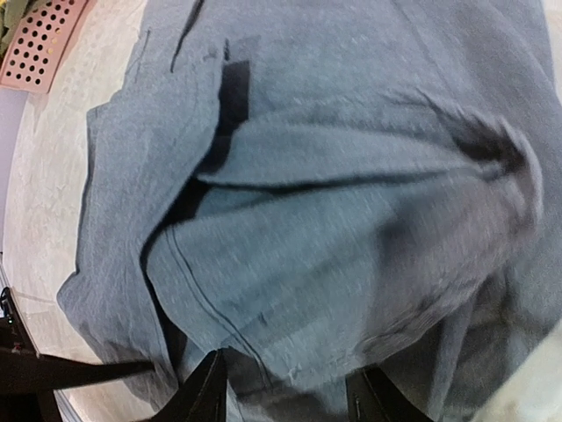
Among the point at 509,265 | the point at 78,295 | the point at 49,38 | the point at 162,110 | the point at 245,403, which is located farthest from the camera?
the point at 49,38

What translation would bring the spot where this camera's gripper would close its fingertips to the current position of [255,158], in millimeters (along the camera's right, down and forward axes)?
(-10, -69, 3)

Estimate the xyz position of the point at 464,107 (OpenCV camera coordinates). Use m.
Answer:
(0.053, -0.030, 0.073)

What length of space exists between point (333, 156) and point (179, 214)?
0.180 ft

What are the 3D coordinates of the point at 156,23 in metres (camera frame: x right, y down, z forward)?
(-0.094, -0.140, 0.181)

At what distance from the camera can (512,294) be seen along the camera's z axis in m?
0.076

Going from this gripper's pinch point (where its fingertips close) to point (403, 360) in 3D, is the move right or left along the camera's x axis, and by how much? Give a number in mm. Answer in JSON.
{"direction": "right", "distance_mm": 41}

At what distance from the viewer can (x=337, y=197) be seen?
0.084 m

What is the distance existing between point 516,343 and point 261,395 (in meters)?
0.096

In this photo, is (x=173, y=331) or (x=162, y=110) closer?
(x=173, y=331)

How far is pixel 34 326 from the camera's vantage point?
309mm

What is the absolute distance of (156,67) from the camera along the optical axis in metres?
0.167

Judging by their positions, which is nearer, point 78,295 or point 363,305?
point 363,305

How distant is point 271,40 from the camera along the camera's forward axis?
0.346 ft

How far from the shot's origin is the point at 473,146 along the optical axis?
73mm

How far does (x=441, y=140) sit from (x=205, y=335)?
3.74 inches

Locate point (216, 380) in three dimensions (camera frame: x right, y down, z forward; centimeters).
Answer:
(-2.0, 5.2, 8.0)

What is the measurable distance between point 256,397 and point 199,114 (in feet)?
0.353

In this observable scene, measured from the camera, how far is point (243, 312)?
0.088m

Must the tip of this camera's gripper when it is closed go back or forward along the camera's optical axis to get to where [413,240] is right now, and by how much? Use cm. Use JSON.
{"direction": "back", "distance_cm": 1.7}

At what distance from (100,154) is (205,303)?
0.135 meters

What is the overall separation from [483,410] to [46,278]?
409 mm

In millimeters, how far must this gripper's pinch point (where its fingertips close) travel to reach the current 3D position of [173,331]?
43

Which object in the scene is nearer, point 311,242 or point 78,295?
point 311,242

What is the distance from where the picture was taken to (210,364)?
8.1cm

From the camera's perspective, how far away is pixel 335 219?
0.272 ft

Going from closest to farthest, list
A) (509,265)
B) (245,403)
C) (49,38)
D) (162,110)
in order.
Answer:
1. (509,265)
2. (245,403)
3. (162,110)
4. (49,38)
